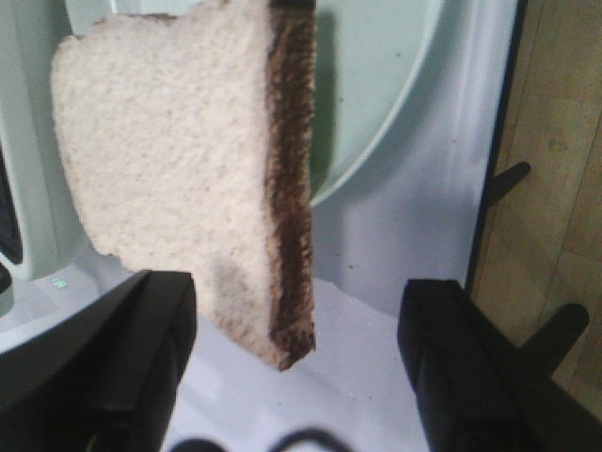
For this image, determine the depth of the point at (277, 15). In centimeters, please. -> 11.4 centimeters
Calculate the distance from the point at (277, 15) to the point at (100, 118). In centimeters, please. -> 10.0 centimeters
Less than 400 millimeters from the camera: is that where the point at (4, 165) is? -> yes
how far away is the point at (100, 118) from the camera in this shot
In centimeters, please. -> 18.2 centimeters
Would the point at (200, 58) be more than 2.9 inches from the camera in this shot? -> yes
